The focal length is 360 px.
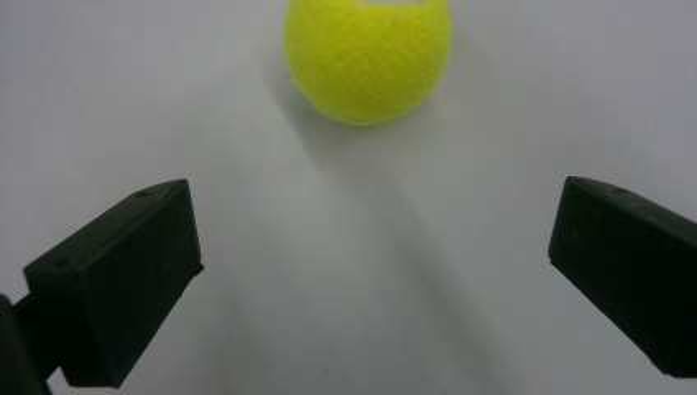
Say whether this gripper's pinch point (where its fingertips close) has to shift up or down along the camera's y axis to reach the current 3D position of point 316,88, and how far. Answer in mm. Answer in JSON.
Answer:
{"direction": "up", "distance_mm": 47}

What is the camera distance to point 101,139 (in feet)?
0.569

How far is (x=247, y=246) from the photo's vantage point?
16.1 centimetres

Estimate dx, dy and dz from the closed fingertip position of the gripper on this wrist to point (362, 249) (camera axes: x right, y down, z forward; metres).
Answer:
(-0.002, 0.017, 0.048)

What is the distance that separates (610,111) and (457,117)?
76 mm

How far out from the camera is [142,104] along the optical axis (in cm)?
17.7

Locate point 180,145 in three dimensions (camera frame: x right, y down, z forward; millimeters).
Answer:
(-81, -25, 172)

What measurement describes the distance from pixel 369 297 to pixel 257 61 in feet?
0.420

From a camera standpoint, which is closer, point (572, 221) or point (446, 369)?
point (572, 221)

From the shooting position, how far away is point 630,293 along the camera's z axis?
0.228 ft

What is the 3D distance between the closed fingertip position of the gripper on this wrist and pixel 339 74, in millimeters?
51

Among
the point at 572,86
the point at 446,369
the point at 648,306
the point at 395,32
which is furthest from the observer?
the point at 572,86

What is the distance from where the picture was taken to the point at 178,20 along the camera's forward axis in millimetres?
187

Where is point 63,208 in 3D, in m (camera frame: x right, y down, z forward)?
(-0.134, 0.005, 0.166)

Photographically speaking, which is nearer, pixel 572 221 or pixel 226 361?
pixel 572 221

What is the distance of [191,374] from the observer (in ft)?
0.493

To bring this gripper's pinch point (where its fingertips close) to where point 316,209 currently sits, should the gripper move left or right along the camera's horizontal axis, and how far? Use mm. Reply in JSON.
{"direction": "left", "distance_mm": 23}

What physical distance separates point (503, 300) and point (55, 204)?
21.0 centimetres

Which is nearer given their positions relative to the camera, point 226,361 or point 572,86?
point 226,361

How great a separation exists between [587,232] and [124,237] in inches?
3.71

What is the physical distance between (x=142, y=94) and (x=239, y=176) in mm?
67

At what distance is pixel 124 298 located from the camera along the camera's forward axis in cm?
6.2

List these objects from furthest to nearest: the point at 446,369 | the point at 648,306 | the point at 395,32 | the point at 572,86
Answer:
the point at 572,86 → the point at 446,369 → the point at 395,32 → the point at 648,306

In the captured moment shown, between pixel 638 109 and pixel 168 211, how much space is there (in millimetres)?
211

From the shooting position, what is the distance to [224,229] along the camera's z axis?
163 mm

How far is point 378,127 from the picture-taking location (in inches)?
6.82

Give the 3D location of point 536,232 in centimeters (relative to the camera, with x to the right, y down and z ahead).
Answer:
(8.6, 1.6, 16.1)
